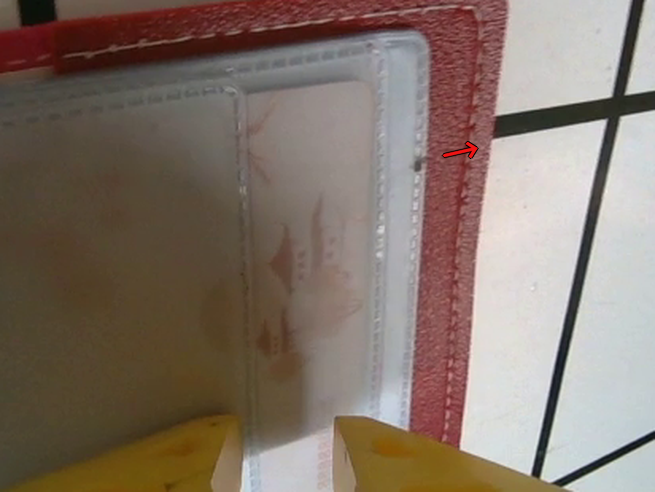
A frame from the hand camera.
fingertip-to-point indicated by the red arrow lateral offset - right: 3 cm
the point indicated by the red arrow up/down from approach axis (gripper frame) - up: 4 cm
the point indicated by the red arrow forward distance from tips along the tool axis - 2 cm
